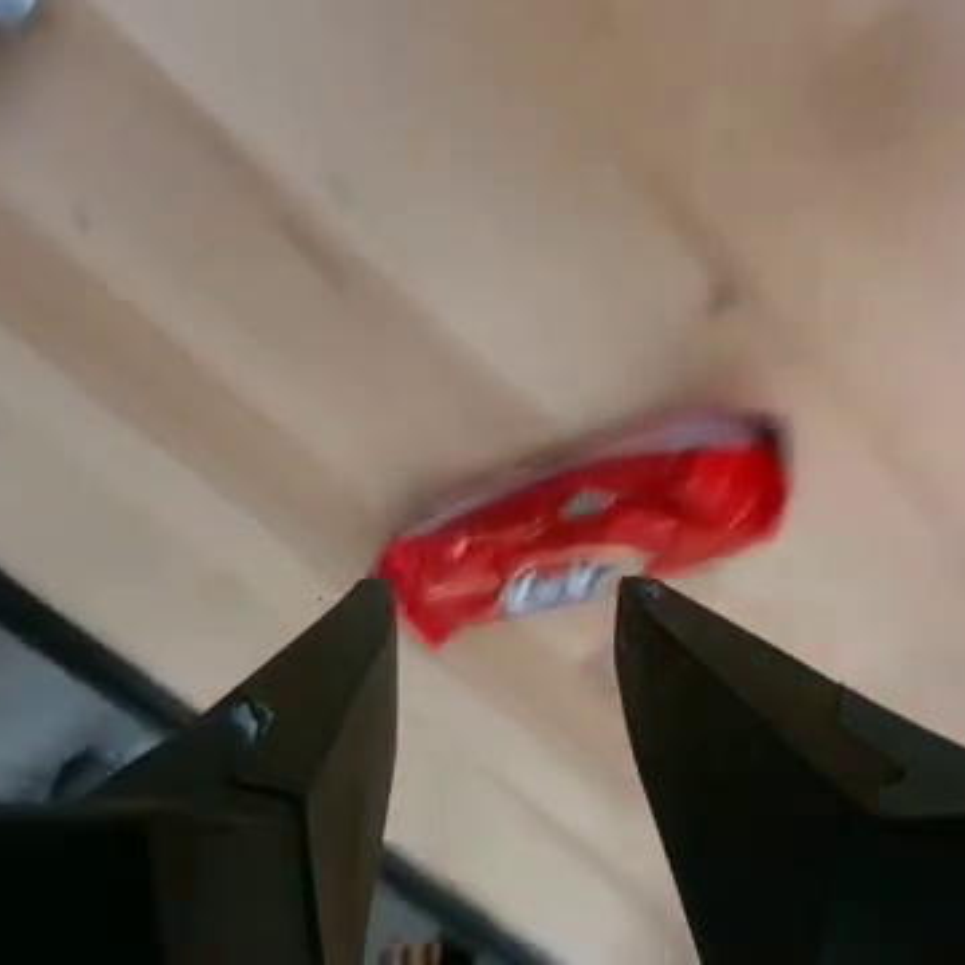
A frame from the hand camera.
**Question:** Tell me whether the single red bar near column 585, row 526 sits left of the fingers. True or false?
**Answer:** false

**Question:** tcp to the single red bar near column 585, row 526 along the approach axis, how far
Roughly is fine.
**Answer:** 6 cm

